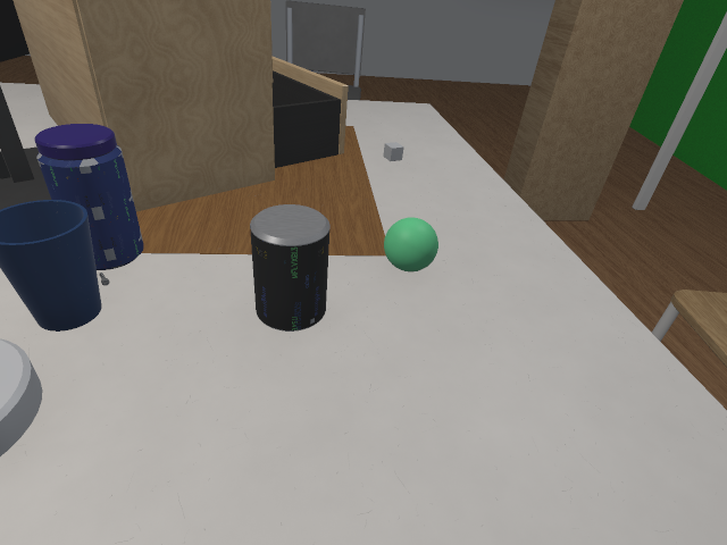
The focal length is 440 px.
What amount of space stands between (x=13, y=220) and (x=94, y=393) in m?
0.179

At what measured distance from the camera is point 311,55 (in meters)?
2.470

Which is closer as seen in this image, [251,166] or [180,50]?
[180,50]

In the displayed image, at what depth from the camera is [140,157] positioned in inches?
23.08

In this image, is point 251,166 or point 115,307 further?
point 251,166

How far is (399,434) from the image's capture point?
36.5 cm

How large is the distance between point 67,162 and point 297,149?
390mm

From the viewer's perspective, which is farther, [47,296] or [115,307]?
[115,307]

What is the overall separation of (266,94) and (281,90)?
0.259 meters

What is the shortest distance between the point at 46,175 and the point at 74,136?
0.155 ft

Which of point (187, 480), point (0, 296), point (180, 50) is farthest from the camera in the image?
point (180, 50)

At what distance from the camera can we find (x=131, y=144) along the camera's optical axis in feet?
1.875

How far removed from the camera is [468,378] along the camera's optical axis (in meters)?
0.421

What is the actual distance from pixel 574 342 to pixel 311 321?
0.281 m

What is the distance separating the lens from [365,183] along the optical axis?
30.05 inches

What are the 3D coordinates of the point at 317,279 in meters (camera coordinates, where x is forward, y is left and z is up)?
(0.426, 0.044, -0.007)

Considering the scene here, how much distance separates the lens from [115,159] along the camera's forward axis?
45.7 centimetres

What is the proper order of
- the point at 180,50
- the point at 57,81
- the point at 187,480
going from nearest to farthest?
the point at 187,480, the point at 180,50, the point at 57,81

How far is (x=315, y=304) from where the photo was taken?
441 millimetres

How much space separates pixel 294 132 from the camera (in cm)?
74.3

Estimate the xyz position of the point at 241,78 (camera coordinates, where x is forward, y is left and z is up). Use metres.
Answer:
(0.621, 0.171, 0.271)

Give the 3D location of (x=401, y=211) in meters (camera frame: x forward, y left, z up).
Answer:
(0.690, -0.059, 0.094)

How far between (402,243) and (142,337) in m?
0.289
